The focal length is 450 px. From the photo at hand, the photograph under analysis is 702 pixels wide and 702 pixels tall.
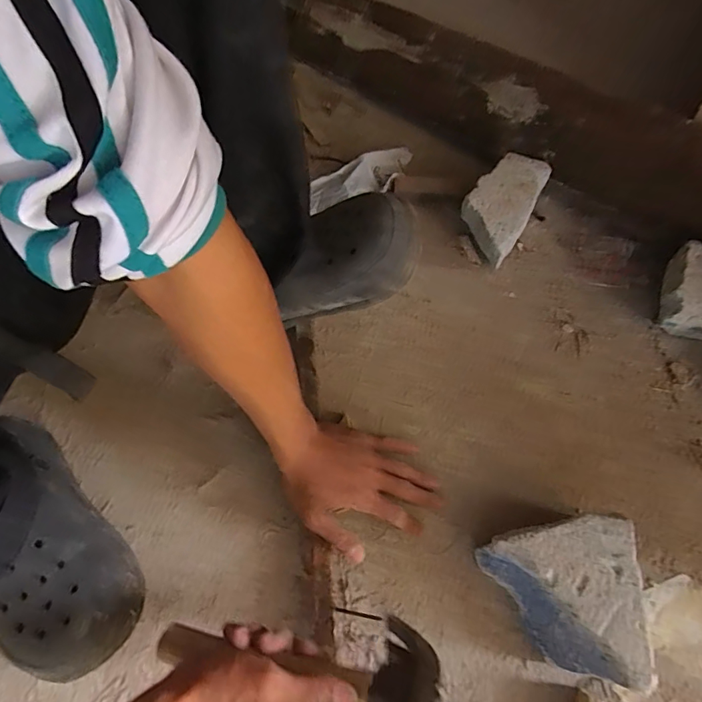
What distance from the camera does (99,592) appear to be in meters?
0.388

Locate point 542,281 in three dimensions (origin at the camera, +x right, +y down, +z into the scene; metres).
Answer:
(0.253, -0.091, 0.597)

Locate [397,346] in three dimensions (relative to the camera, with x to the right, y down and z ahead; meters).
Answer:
(0.057, -0.005, 0.560)

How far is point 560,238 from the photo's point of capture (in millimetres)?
631

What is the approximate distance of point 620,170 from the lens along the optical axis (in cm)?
60.1

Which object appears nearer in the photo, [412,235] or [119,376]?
[412,235]

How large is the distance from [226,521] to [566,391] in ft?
1.359

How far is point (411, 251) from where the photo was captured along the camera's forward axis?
1.338 feet

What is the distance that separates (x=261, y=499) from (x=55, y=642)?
202 millimetres

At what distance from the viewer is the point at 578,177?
0.618 metres

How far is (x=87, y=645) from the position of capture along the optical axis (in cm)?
37.3

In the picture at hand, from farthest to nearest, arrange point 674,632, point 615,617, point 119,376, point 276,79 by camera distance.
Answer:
1. point 119,376
2. point 674,632
3. point 615,617
4. point 276,79

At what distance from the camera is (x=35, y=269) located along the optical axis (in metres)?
0.200

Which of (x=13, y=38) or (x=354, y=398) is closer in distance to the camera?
(x=13, y=38)

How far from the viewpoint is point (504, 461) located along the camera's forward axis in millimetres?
506

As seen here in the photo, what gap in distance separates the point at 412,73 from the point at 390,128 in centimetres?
8.1

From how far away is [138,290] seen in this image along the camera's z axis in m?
0.264

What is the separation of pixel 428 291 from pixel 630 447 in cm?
29.6

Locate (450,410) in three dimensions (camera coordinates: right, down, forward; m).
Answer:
(0.116, 0.069, 0.527)

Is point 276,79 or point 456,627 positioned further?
point 456,627

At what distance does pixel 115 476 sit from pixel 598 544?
1.604ft

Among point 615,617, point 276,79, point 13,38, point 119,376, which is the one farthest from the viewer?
point 119,376

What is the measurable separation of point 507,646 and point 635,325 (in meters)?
0.403
